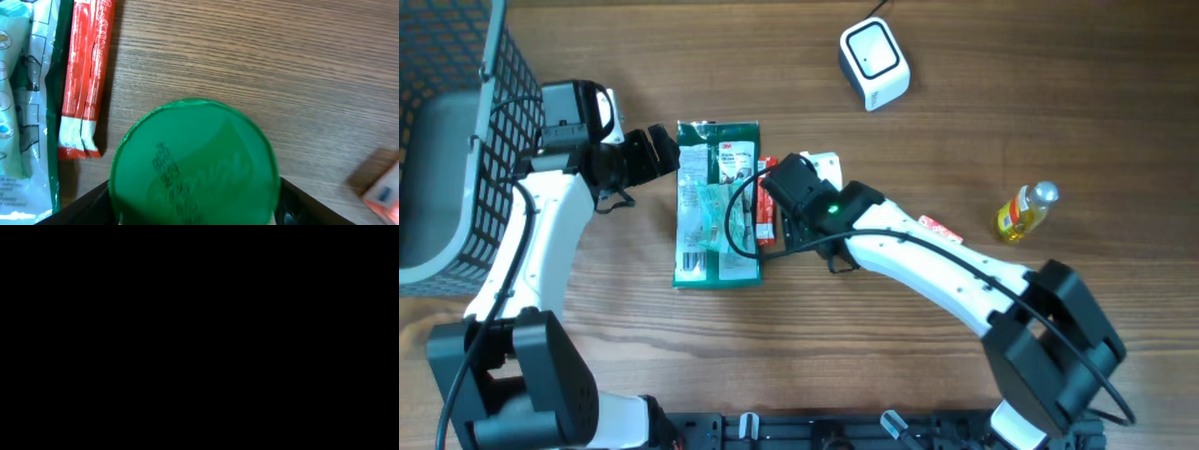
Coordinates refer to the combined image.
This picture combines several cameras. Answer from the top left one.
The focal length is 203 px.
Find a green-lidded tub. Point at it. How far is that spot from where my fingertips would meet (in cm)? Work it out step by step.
Where the fingertips would meet: pixel (197, 186), depth ≈ 9.5 cm
Green-lidded tub: pixel (194, 157), depth ≈ 7.5 cm
Ahead = object depth − fingertip depth = 7.5 − 9.5 = -2.0 cm
Right of the fingertips ≈ -0.1 cm
Down from the fingertips ≈ -1.8 cm
Straight-line distance = √(ahead² + right² + down²) = √((-2.0)² + (-0.1)² + (-1.8)²) = 2.7 cm
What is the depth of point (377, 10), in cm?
15.6
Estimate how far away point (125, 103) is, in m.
0.159
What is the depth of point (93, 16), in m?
0.145
